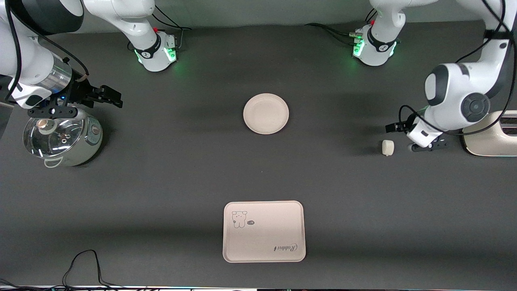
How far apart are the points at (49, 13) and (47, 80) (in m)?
0.135
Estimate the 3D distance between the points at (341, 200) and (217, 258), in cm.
51.7
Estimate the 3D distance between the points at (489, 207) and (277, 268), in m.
0.822
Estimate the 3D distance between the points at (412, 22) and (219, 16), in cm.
95.6
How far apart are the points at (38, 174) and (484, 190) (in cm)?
180.0
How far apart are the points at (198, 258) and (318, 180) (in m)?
0.544
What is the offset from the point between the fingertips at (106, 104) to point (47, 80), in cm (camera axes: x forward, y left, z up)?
-21.8, -0.6, 1.7
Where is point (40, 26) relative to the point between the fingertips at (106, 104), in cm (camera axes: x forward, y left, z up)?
-26.7, -3.3, 10.5
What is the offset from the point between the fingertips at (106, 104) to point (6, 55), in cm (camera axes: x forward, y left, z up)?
-30.1, -0.2, 3.9
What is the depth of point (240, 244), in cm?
98.0
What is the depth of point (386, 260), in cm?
94.1
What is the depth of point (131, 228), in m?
1.015
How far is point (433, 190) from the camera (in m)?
1.016
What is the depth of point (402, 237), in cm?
96.3
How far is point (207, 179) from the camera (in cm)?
107.5
